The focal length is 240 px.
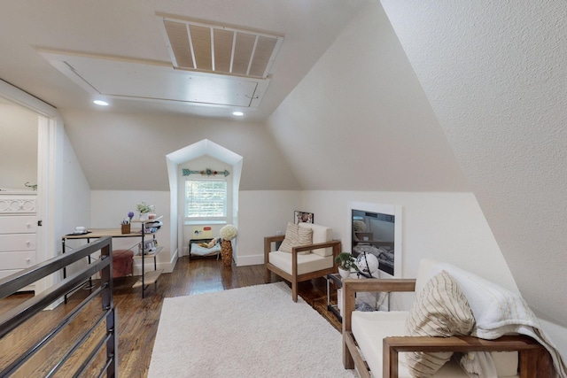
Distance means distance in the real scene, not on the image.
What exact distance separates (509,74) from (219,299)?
3.10 metres

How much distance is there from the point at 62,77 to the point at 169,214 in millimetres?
2325

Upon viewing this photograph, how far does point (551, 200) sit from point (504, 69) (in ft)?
1.70

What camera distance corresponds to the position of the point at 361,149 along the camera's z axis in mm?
2193

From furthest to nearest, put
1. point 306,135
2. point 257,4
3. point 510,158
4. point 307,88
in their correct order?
point 306,135, point 307,88, point 257,4, point 510,158

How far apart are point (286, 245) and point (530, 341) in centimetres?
260

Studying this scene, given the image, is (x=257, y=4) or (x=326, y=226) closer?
(x=257, y=4)

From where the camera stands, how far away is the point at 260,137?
141 inches

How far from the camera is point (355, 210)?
296 cm

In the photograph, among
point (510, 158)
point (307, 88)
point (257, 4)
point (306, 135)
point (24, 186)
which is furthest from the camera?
point (24, 186)

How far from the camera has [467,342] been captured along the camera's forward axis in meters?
1.11

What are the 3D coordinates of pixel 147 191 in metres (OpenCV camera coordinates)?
(-2.17, 0.04, 3.84)

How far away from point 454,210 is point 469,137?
1.01m

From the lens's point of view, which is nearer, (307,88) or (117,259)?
(307,88)

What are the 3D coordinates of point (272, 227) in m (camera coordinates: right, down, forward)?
(-0.21, 0.71, 4.45)

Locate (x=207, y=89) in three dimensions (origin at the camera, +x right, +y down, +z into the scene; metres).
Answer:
(-0.68, -0.89, 2.15)

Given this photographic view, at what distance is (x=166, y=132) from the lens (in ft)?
10.7

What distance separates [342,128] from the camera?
217cm

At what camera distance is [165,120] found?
3.12 m

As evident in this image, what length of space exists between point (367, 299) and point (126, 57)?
2.92 metres

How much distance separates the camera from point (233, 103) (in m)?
2.49

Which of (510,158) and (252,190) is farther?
(252,190)

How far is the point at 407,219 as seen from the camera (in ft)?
7.28
